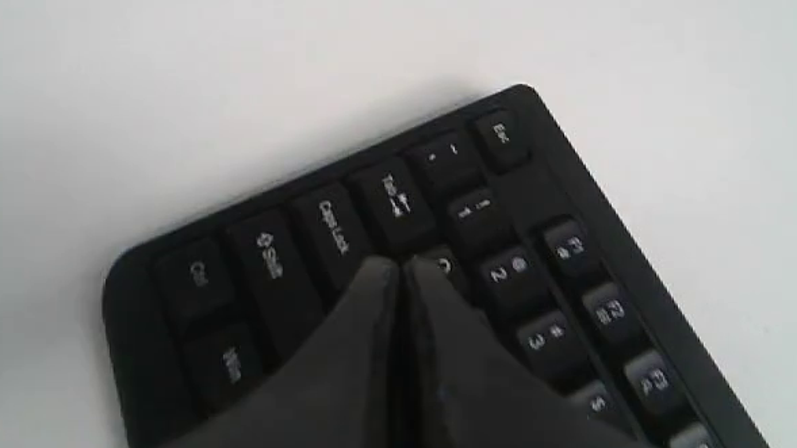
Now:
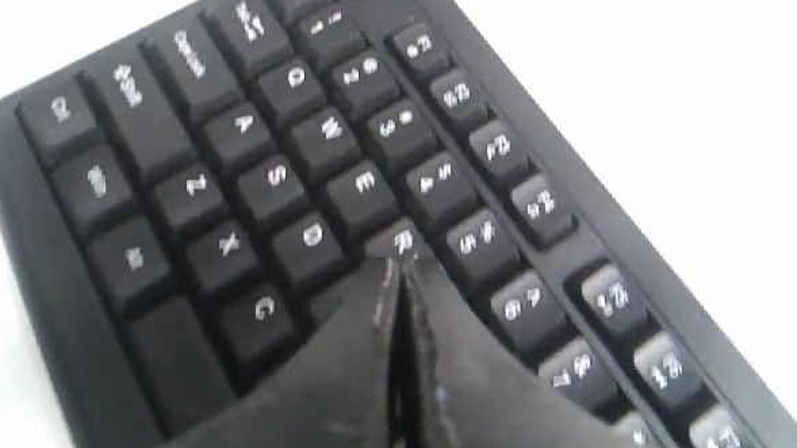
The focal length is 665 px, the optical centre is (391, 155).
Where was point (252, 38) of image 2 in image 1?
[397, 215]
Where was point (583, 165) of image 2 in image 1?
[737, 409]
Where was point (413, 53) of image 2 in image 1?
[564, 255]
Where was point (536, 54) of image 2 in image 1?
[672, 251]
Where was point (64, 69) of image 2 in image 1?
[202, 221]
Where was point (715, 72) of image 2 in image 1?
out of view
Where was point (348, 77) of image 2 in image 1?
[496, 275]
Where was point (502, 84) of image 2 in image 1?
[654, 302]
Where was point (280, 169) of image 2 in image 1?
hidden
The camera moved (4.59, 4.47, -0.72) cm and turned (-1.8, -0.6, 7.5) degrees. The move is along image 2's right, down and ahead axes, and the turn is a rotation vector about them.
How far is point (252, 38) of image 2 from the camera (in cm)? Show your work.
In image 1: (397, 215)
Lens distortion: small
Without the rotation = (397, 215) rotated by (1.8, 0.6, -7.5) degrees = (410, 192)
Shift in x = 410 − 252 = 158 px
Pixels from centre = 410 − 391 = 19 px
Depth = (focal length × move right − pixels from centre × move ahead) / shift = (665 × 4.59 − 19 × (-0.72)) / 158 = (3052.35 − (-13.68)) / 158 = 3066.03 / 158 = 19.4 cm
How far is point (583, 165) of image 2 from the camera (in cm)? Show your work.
In image 1: (737, 409)
Lens distortion: small
Without the rotation = (737, 409) rotated by (1.8, 0.6, -7.5) degrees = (771, 339)
Shift in x = 771 − 583 = 188 px
Pixels from centre = 771 − 391 = 380 px
Depth = (focal length × move right − pixels from centre × move ahead) / shift = (665 × 4.59 − 380 × (-0.72)) / 188 = (3052.35 − (-273.6)) / 188 = 3325.95 / 188 = 17.7 cm
